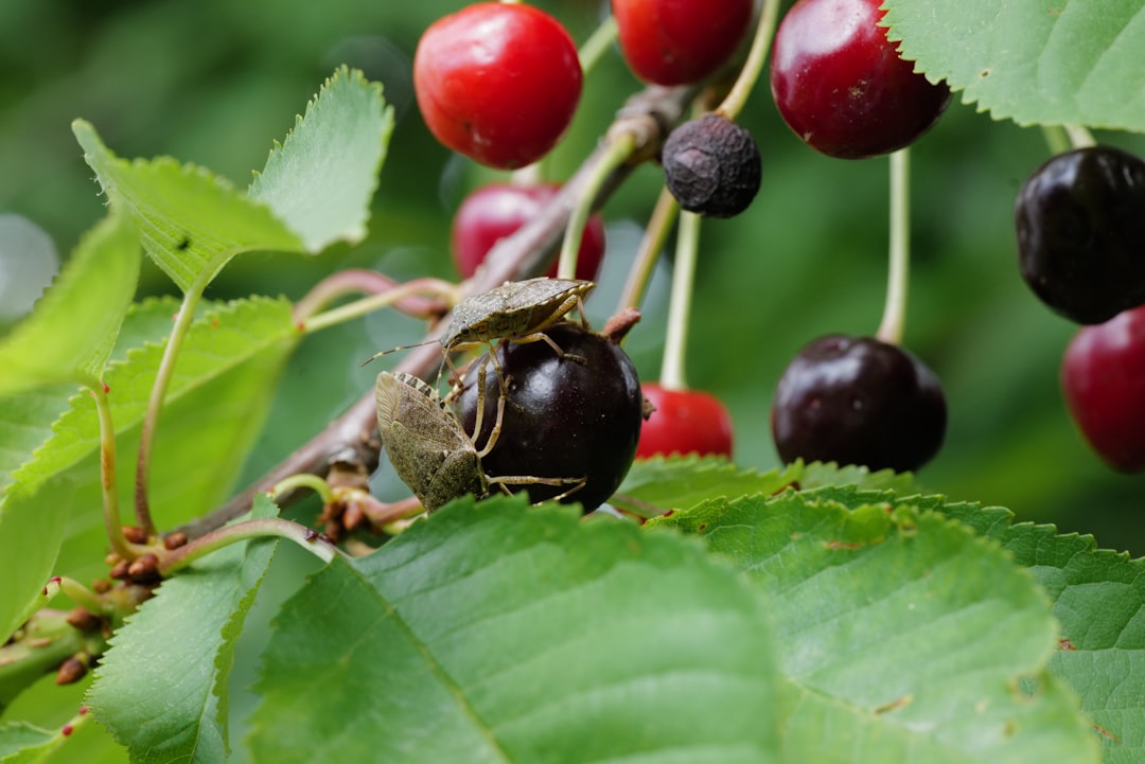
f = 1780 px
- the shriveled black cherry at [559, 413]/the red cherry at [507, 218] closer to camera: The shriveled black cherry
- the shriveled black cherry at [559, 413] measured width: 1.8 centimeters
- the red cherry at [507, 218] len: 2.2 centimeters
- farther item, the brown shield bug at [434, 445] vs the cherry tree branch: The cherry tree branch
